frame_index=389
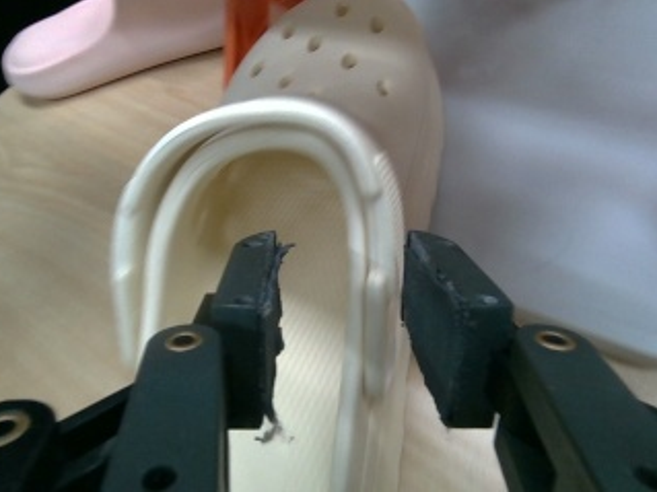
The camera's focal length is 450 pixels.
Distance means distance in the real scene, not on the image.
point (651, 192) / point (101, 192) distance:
29.7 centimeters.
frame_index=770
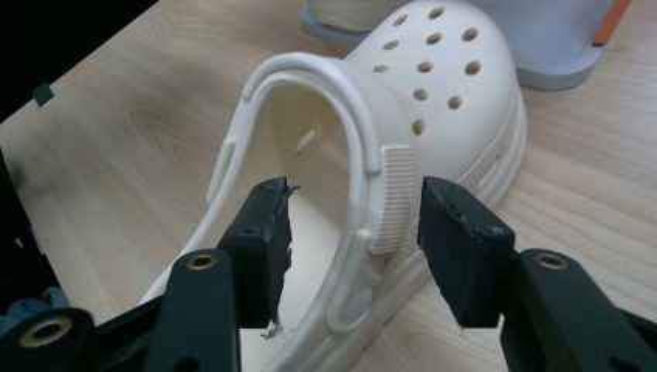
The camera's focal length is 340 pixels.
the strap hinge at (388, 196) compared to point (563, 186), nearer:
The strap hinge at (388, 196).
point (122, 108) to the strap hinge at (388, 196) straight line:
32.5 centimeters.
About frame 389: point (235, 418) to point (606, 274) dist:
16.6 centimeters.
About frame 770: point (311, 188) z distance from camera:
22.1 centimeters.
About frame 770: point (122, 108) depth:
33.9 centimeters.
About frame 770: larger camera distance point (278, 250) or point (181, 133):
Point (181, 133).
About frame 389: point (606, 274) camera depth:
18.2 centimeters.
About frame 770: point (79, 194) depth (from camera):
28.7 centimeters.
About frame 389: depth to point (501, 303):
7.4 centimeters.
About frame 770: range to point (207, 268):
6.7 centimeters.
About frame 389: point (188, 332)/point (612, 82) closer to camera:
Point (188, 332).
